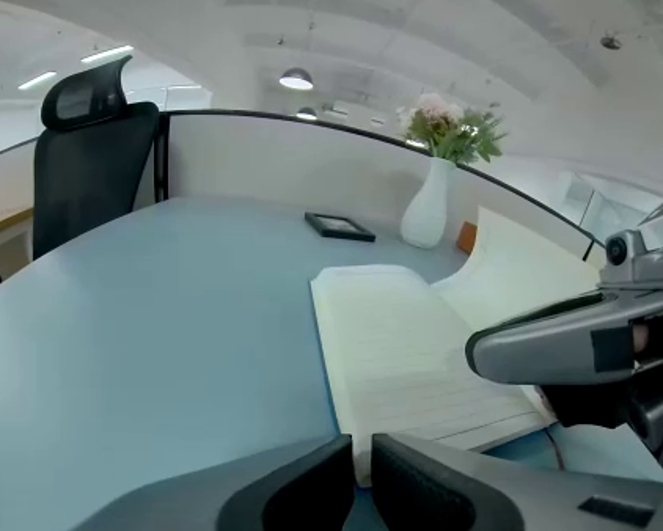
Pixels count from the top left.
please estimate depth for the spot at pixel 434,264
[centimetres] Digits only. 43.3
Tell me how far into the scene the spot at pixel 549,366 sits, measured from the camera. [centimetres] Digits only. 7.1
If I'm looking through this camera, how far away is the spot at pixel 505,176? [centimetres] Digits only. 402.5
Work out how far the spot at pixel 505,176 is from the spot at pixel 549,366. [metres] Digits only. 5.481
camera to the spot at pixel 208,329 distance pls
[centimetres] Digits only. 16.6
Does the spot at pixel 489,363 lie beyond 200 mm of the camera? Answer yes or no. No
